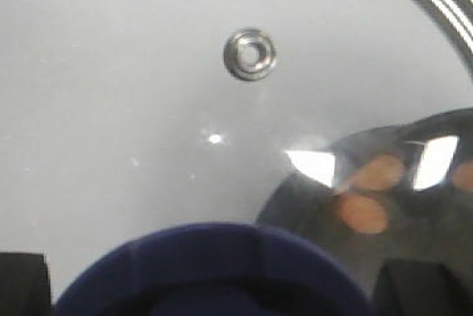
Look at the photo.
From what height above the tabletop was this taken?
~30.8 centimetres

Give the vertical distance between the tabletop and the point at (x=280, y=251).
~21.4 centimetres

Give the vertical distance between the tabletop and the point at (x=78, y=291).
~21.1 centimetres

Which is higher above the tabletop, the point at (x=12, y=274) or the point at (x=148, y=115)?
the point at (x=12, y=274)

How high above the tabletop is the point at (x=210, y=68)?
~0.0 centimetres

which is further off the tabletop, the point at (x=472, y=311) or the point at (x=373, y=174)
the point at (x=472, y=311)

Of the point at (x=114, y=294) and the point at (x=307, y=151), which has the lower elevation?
the point at (x=307, y=151)

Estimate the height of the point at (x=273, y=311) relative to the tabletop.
~21.2 centimetres

